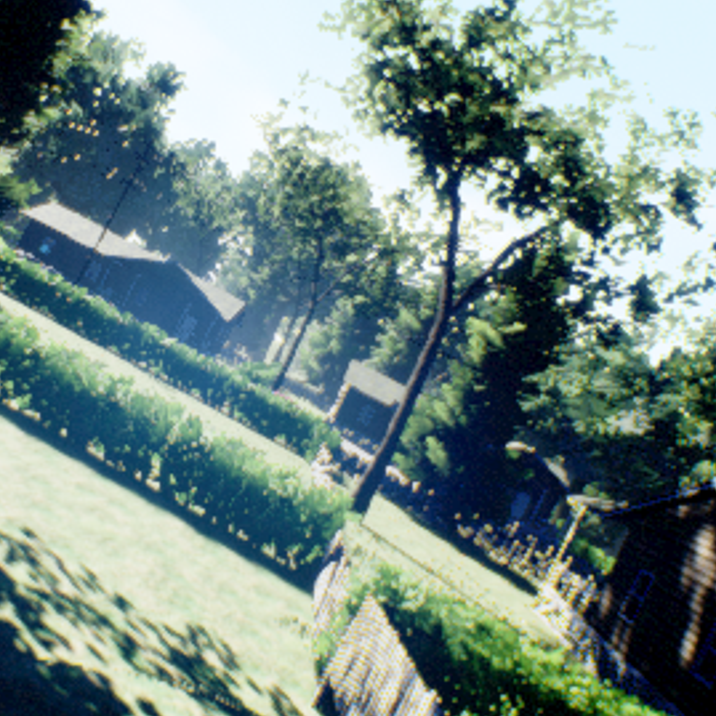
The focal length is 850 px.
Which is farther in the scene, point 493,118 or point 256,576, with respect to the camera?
point 493,118

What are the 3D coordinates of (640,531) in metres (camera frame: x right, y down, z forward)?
(8.62, 5.36, 30.13)

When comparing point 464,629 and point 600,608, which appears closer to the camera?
point 464,629

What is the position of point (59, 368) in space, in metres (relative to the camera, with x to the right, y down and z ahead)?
(-7.13, 0.28, 19.46)

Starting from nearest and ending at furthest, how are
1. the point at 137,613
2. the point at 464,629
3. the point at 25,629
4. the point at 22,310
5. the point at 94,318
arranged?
the point at 25,629 < the point at 137,613 < the point at 464,629 < the point at 22,310 < the point at 94,318

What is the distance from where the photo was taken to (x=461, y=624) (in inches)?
523

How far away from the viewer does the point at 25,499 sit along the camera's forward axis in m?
14.0

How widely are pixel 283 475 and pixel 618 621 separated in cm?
1371

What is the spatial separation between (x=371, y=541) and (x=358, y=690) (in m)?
19.7

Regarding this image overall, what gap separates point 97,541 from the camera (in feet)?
46.3

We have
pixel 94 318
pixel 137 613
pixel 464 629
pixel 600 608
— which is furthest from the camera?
pixel 94 318

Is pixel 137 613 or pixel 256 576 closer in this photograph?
pixel 137 613

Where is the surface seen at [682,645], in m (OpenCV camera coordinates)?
(7.96, 7.21, 24.67)

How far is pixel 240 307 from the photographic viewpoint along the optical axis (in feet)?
255

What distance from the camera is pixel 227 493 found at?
19.5m

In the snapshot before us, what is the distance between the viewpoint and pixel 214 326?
2935 inches

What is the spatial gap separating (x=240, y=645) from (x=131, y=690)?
14.8 feet

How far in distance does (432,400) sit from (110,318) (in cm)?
1767

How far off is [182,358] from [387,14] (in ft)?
69.3

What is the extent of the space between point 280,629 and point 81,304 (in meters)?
33.0

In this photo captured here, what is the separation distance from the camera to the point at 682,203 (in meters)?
36.2

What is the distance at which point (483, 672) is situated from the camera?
14.0 metres

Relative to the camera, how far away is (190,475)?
1978 cm
